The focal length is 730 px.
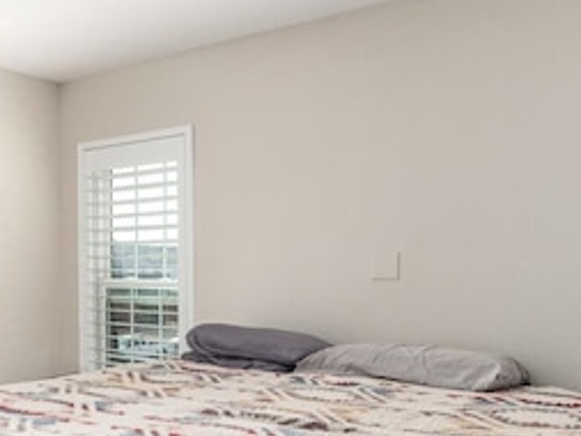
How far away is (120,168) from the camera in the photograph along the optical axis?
4051mm

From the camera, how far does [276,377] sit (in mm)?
2774

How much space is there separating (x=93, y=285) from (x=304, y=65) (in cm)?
176

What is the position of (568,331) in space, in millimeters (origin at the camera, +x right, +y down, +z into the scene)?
(980, 420, 2830)

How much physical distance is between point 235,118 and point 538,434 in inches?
88.2

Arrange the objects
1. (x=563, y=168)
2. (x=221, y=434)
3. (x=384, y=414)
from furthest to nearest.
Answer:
(x=563, y=168), (x=384, y=414), (x=221, y=434)

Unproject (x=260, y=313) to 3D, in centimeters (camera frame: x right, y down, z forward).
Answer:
(-16, 46, 352)

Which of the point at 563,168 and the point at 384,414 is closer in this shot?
the point at 384,414

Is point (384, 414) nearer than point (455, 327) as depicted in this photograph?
Yes

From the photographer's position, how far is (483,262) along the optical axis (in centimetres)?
299

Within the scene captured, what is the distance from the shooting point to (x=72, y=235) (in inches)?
166

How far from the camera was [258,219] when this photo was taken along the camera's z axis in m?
3.55

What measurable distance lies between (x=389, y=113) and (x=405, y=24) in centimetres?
37

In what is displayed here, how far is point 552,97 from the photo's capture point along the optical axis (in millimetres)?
2916

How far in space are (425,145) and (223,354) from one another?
3.98 feet

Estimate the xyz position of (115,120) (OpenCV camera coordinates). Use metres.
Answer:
(-1.00, -0.55, 4.08)

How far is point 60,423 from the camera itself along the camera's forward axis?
181 cm

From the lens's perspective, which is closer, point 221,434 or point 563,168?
point 221,434

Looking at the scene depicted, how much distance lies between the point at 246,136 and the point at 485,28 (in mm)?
1158

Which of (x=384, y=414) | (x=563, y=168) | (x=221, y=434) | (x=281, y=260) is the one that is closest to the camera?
(x=221, y=434)

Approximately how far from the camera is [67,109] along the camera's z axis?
169 inches

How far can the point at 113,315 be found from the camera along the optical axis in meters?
4.10

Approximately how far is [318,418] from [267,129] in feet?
6.09
